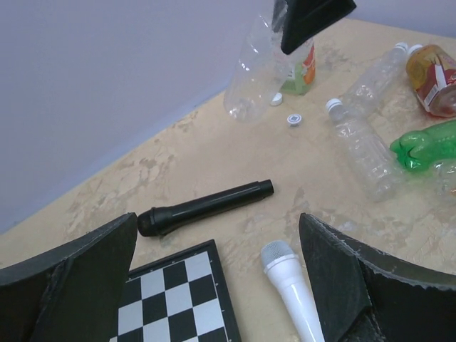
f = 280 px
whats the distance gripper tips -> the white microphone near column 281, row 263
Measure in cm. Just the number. 22.7
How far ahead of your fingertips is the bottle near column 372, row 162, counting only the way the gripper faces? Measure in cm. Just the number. 21.3
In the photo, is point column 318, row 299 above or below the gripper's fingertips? below
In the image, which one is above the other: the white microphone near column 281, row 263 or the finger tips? the finger tips
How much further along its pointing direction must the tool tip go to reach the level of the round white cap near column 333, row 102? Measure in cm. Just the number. 36.0
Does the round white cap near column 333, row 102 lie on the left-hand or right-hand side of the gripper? right
